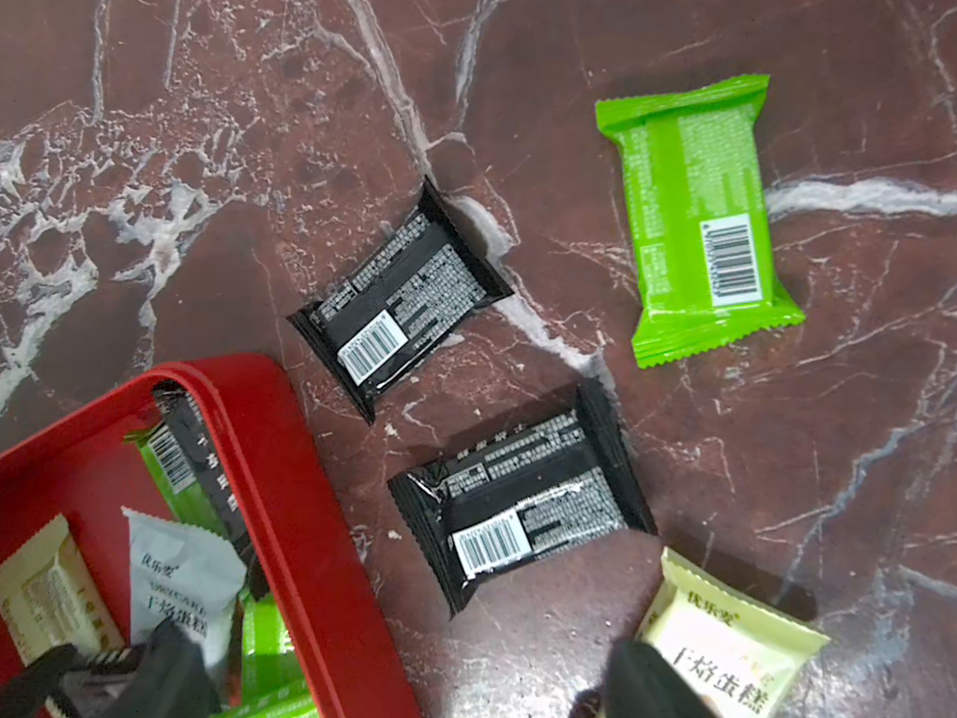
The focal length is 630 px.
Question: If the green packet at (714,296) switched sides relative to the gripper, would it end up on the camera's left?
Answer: yes

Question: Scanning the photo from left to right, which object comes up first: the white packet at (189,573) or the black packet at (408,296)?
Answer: the white packet

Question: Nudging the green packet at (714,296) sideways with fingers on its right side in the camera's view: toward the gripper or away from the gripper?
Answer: toward the gripper

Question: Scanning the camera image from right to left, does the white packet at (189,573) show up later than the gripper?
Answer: yes

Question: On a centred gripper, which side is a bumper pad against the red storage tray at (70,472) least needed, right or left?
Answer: right

